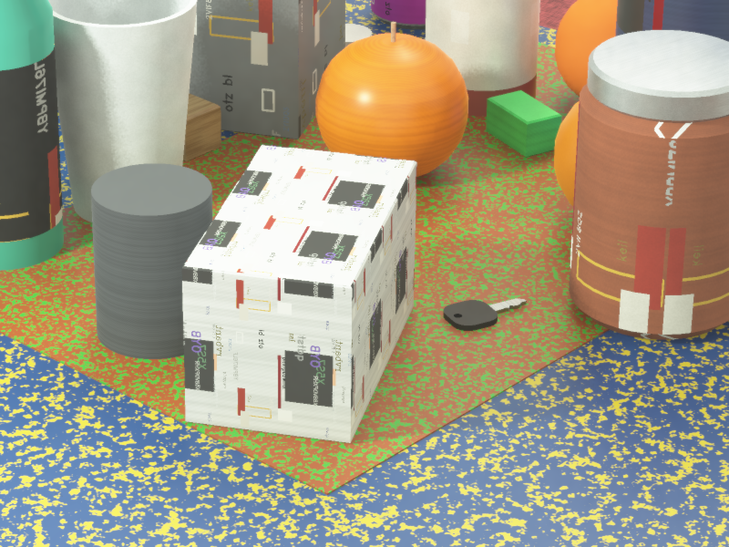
Which would the camera see as farther away: the cylinder at pixel [146, 254] or the block at pixel [522, 123]?
A: the block B: the cylinder
A

distance from camera to the jar at pixel [653, 186]?
A: 1135 millimeters B: 546 millimeters C: 788 millimeters D: 1636 millimeters
A

Find the depth of the cup at pixel [121, 85].
A: 3474 millimeters B: 1228 millimeters C: 730 millimeters D: 2066 millimeters
B

I'm trying to figure out if the point at [497, 107] or the point at [95, 225] is closer to the camera. Which?
A: the point at [497, 107] B: the point at [95, 225]
B

What depth would a depth sensor at the camera report for the point at [144, 148]?
A: 815 millimeters B: 1918 millimeters C: 2942 millimeters D: 1250 millimeters
D

